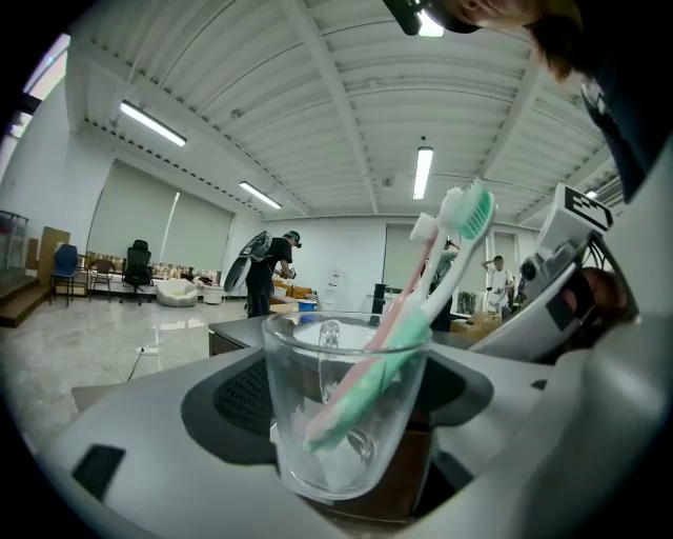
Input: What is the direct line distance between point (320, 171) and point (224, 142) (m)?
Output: 1.68 m
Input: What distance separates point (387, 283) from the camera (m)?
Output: 3.78 m
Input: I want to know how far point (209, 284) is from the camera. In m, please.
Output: 3.41 m
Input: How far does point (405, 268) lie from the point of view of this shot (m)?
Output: 3.69 m
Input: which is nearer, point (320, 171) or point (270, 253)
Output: Point (270, 253)
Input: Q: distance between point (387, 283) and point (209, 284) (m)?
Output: 4.50 m
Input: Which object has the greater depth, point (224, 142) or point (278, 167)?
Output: Point (278, 167)
